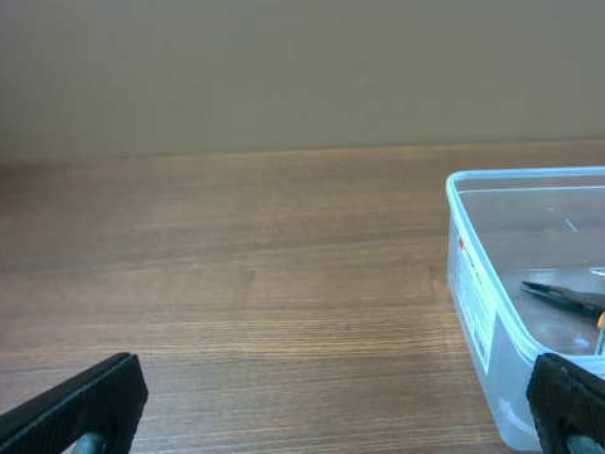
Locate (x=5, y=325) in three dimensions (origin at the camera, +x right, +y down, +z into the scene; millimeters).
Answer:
(-245, 82, 361)

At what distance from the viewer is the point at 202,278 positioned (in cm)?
38.9

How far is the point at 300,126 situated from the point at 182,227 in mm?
244

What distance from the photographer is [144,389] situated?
0.333 ft

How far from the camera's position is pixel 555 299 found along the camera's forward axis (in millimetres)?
311

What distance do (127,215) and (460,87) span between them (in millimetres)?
469

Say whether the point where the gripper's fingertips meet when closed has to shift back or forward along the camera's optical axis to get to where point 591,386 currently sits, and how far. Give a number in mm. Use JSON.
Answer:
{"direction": "back", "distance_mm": 26}

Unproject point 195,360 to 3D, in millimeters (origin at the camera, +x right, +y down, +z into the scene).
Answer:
(-78, 99, 311)

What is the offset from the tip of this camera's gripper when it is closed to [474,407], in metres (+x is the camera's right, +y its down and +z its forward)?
(0.103, 0.083, 0.159)

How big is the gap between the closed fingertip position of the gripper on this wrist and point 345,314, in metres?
0.24

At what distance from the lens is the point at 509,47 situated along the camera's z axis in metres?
0.53

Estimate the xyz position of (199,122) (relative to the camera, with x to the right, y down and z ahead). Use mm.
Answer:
(-149, -152, 616)

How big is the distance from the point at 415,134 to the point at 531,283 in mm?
330

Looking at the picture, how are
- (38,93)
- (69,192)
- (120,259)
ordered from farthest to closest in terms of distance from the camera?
(38,93)
(69,192)
(120,259)

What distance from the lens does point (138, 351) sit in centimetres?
32.4

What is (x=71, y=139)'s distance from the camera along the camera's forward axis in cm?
64.2

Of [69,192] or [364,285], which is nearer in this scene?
[364,285]

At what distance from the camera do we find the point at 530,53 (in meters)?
0.53

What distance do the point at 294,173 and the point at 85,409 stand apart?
49.0 cm

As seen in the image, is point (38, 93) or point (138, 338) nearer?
point (138, 338)

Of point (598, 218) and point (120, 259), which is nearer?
point (598, 218)

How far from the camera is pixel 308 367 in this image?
0.29 m

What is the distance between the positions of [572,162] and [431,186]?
213 mm

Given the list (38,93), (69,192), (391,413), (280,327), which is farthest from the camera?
(38,93)

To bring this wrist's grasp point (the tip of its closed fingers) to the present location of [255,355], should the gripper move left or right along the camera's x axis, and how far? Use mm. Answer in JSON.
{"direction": "left", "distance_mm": 43}

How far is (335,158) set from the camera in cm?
58.5

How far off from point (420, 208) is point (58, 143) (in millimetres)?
543
